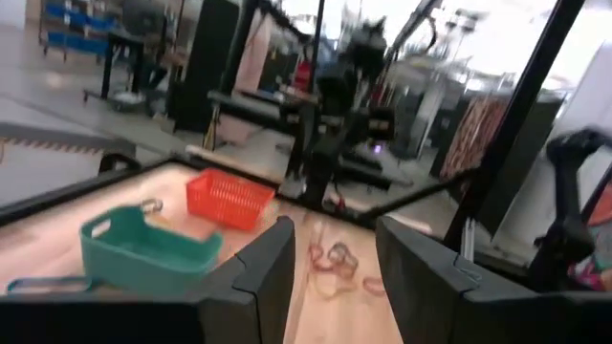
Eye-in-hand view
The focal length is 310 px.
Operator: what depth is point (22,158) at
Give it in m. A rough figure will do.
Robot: 2.3 m.
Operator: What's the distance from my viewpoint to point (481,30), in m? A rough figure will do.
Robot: 3.9 m.
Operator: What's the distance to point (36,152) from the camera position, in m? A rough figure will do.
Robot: 2.4 m.
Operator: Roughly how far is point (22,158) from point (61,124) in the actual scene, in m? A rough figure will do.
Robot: 1.0 m.
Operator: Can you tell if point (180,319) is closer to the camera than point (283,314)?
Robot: Yep.
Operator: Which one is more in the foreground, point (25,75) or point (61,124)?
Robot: Point (61,124).
